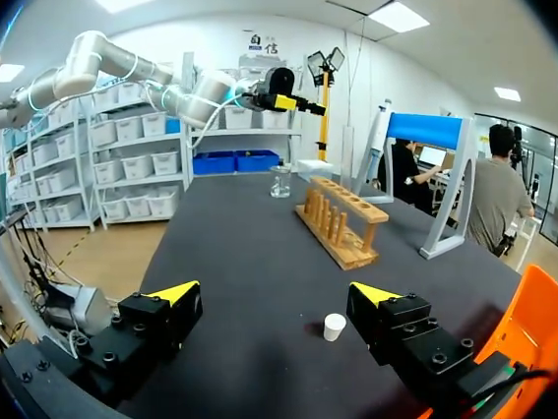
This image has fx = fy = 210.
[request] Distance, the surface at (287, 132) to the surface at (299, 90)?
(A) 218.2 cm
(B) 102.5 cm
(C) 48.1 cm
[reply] (C) 48.1 cm
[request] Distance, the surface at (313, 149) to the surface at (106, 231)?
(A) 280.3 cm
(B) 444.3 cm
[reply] (A) 280.3 cm
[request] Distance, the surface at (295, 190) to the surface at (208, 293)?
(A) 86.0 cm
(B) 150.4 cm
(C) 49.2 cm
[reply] (C) 49.2 cm
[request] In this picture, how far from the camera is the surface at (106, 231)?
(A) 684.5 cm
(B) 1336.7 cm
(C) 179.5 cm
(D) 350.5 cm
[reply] (C) 179.5 cm
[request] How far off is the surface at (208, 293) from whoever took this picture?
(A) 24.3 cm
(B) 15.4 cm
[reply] (A) 24.3 cm
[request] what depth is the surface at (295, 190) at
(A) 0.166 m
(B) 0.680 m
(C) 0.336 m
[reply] (B) 0.680 m
